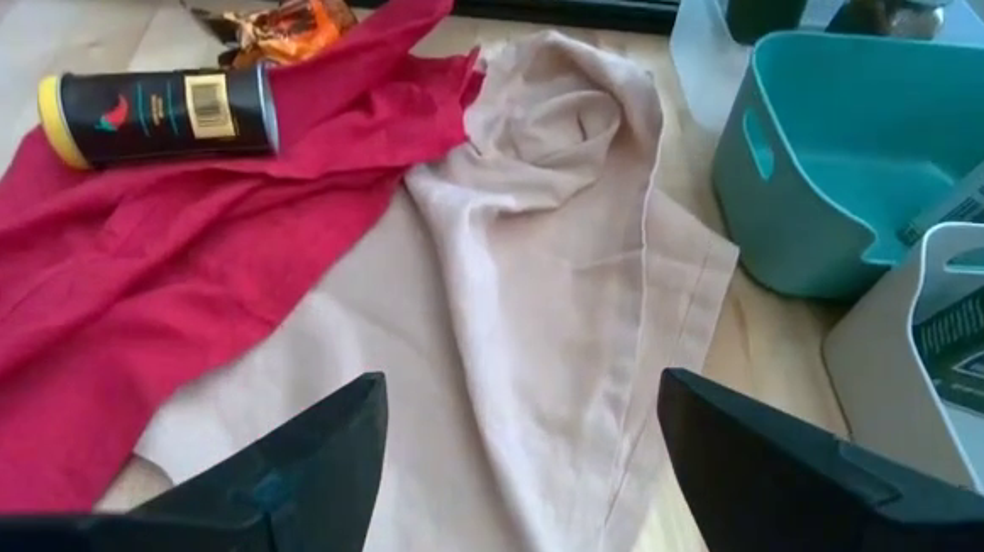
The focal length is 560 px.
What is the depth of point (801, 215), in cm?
26.0
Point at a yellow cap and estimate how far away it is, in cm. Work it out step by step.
Location: (56, 122)
Endpoints: (42, 80), (72, 166)
Apparent size = sqrt((72 - 42)^2 + (166 - 80)^2) = 91 px
Actual size: about 4.3 cm
Distance from the camera = focal length * actual size / apparent size = 560 * 4.3 / 91 = 26.5 cm
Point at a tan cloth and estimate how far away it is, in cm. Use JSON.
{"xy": [556, 254], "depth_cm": 30.2}
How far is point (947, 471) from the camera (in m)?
0.213
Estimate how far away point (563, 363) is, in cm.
26.9
